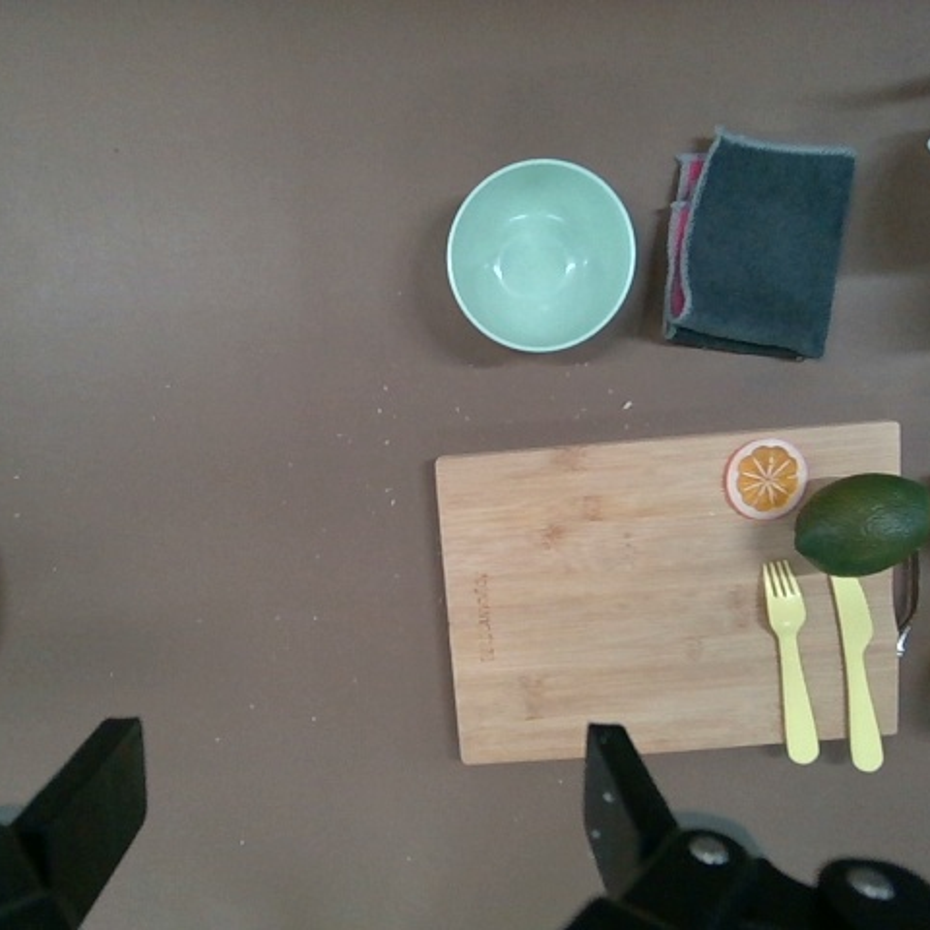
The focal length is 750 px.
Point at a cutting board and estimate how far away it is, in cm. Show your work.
Location: (603, 562)
Edge pixels: (666, 439), (690, 748)
Span in the image = sqrt((690 - 666)^2 + (748 - 439)^2) = 310 px
True span ≈ 23.7 cm
Depth = focal length * true span / span in the image = 750 * 23.7 / 310 = 57.3 cm
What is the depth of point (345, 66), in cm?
51.7
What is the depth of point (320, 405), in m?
0.552
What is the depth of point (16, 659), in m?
0.593
